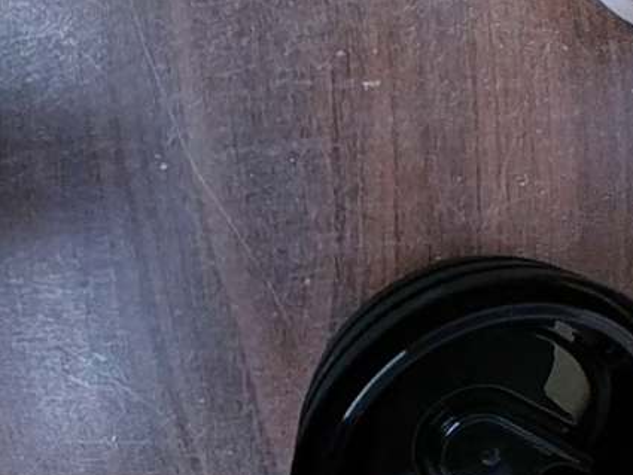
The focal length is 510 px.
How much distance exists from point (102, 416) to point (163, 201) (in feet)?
0.21

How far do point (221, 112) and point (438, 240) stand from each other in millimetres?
63

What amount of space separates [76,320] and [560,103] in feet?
0.47

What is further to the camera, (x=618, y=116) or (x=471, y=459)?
(x=618, y=116)

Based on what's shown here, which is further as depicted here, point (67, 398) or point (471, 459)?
point (67, 398)

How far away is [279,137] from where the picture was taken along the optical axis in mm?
123

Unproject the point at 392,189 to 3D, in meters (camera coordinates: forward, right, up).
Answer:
(0.125, 0.019, 0.012)

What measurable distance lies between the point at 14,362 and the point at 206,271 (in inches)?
2.61

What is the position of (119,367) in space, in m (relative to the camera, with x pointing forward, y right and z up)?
(0.127, -0.054, -0.035)

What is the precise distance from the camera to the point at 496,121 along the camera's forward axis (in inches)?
4.90

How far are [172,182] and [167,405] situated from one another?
0.198 feet

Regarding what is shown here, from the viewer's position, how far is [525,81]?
0.12 meters

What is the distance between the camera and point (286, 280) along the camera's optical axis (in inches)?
4.99

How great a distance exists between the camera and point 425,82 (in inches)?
4.83

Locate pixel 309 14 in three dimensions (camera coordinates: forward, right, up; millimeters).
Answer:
(120, -2, 57)

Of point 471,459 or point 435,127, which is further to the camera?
point 435,127

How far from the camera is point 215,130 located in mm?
122

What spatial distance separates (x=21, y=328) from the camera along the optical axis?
0.411 ft

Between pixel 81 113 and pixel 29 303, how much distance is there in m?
0.05

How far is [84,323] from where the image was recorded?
0.13 m

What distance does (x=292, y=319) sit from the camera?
128mm
